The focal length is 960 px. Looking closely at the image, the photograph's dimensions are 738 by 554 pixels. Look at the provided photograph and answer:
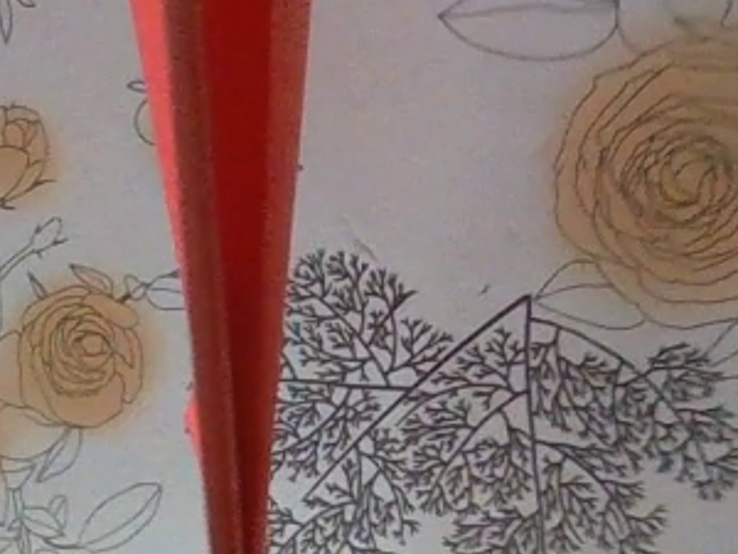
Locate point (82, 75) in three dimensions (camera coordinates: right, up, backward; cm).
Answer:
(-5.2, 3.7, -17.0)

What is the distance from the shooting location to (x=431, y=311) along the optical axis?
6.14 inches

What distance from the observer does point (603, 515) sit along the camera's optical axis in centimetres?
15.1

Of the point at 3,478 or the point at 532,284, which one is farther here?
the point at 3,478

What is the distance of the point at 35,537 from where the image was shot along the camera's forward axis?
0.569 ft

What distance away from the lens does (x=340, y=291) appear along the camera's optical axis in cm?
15.9

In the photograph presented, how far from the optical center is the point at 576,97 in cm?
15.1

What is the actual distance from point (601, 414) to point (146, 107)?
0.09 m

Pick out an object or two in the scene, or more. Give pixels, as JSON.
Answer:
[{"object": "folded bright red paper sheet", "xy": [217, 102]}]

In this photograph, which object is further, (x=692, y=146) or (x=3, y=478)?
(x=3, y=478)

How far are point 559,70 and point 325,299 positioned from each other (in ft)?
0.17

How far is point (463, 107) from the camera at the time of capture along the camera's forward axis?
0.15m

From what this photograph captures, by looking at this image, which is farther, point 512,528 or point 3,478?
point 3,478

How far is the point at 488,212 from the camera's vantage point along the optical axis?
15.4 cm

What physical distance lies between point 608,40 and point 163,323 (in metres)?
0.09

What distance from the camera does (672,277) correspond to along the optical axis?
0.15 meters

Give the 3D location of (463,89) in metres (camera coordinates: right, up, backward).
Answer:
(0.014, 0.029, -0.155)

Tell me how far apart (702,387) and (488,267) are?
0.04 m
